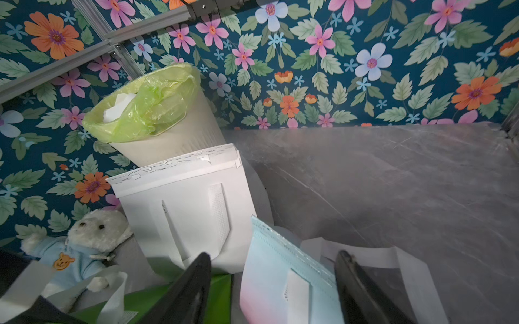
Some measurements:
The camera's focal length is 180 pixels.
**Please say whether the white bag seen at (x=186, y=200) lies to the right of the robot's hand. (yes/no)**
no

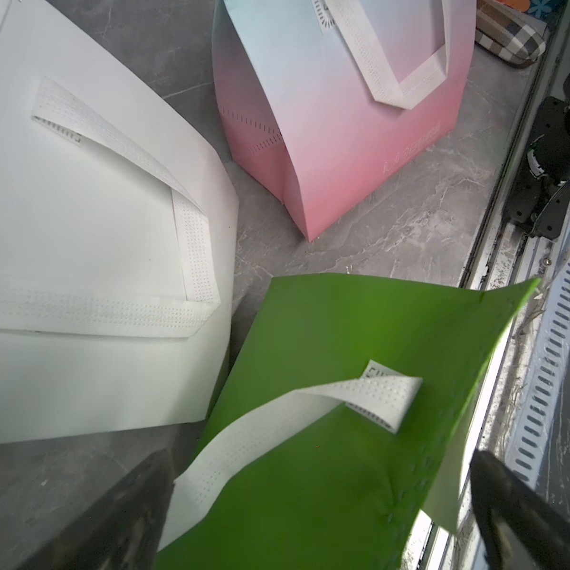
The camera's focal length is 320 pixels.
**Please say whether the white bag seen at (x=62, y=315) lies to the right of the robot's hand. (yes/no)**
no

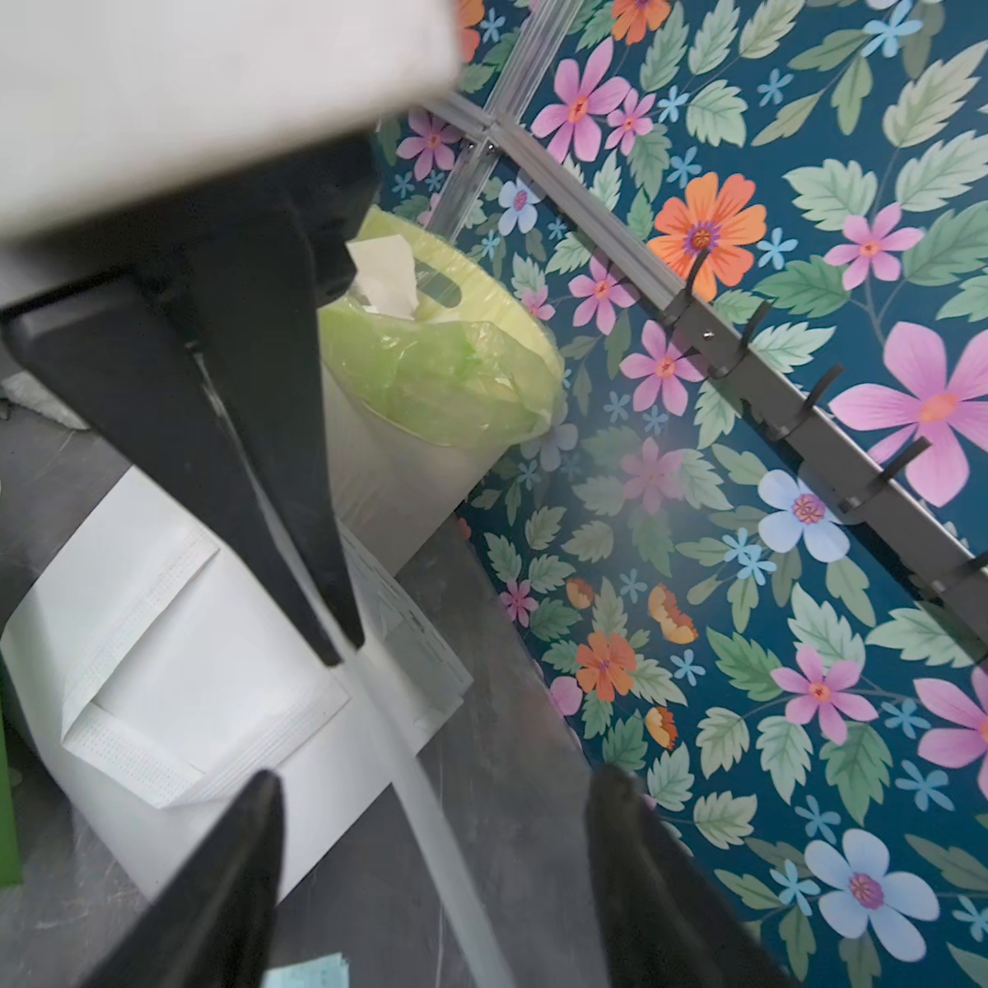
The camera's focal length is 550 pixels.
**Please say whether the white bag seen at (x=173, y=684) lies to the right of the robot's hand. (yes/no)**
no

